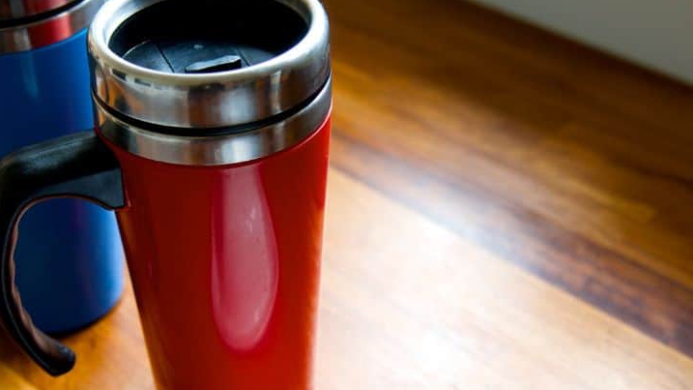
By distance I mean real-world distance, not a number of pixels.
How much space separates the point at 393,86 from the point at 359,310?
0.78 feet

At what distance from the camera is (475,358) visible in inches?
23.2

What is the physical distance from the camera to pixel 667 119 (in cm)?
78

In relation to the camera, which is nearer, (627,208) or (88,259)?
(88,259)

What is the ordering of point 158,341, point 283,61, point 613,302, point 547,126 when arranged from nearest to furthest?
point 283,61 < point 158,341 < point 613,302 < point 547,126

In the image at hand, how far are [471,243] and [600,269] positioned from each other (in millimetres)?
81

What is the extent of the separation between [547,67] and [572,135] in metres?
0.09

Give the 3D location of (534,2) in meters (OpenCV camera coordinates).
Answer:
(0.15, -0.16, 0.87)

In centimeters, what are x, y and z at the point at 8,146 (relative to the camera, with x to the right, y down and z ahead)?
(-17, -2, 53)

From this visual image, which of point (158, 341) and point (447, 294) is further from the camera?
point (447, 294)

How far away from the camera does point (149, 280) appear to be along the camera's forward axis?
1.55 feet

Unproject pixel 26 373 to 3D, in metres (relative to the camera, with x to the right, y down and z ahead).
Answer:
(-0.18, 0.10, 0.58)

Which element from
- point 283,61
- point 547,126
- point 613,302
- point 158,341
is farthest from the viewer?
point 547,126

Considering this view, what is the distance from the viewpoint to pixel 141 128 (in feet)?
1.36

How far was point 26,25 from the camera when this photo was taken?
49 centimetres

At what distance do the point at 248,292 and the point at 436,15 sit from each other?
0.48 metres

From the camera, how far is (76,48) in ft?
1.69

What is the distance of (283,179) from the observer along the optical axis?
0.44 m

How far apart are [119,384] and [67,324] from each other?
5cm

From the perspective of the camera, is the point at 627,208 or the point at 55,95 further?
the point at 627,208

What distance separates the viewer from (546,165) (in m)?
0.73

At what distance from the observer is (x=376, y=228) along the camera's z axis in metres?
0.68

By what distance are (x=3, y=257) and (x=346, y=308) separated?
229 millimetres
